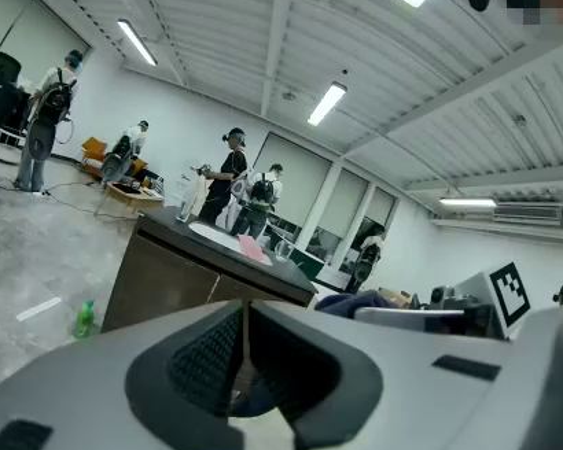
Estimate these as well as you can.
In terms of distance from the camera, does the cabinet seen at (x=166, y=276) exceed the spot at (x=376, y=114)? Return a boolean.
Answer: False
